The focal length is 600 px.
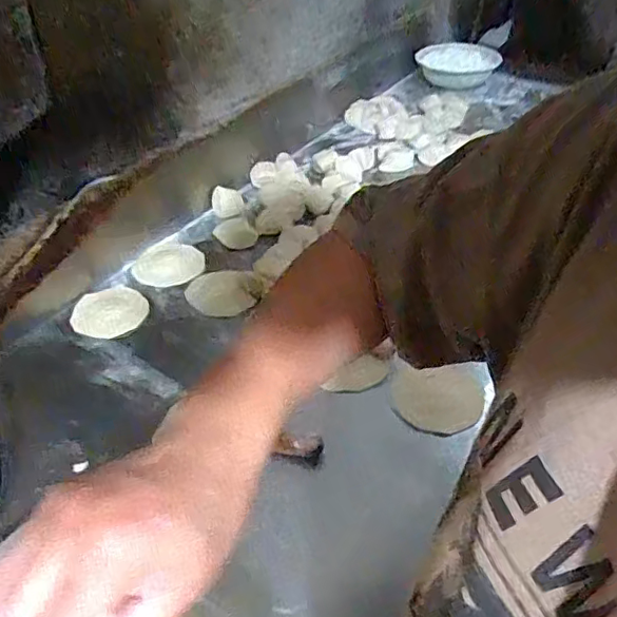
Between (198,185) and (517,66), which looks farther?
(517,66)

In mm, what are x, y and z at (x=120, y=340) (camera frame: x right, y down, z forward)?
(-275, 47, 880)

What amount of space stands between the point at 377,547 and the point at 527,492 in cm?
49.3

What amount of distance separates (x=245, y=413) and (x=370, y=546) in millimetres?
460

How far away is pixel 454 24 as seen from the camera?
5.956 ft

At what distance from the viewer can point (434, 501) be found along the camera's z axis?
0.71m

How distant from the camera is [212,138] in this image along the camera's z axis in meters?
1.10

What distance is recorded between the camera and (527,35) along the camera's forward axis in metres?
1.64

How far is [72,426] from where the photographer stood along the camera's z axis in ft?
2.47

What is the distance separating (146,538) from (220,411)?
82mm

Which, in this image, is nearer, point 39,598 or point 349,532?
point 39,598

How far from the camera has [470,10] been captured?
6.122ft

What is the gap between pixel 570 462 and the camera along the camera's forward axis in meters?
0.23

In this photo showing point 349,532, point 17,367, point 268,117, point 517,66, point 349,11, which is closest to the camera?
point 349,532

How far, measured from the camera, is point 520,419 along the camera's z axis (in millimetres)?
258

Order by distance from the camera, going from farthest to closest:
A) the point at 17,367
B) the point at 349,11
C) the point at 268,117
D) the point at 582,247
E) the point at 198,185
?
the point at 349,11
the point at 268,117
the point at 198,185
the point at 17,367
the point at 582,247

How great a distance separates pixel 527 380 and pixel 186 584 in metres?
0.17

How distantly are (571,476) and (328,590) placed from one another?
1.671ft

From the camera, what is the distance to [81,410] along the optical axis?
2.546ft

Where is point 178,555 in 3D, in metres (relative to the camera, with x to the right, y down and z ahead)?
(-0.051, 0.097, 0.235)

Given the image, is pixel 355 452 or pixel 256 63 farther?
pixel 256 63

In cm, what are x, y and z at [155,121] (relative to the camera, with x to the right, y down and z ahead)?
(-26.1, -31.8, 103.5)

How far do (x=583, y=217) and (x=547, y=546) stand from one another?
14.1cm
